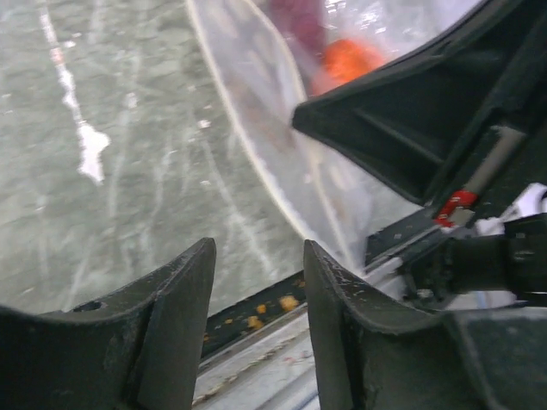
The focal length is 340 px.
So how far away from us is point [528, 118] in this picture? 12.0 cm
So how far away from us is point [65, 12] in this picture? 21.3 cm
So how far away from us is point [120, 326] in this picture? 6.1 cm
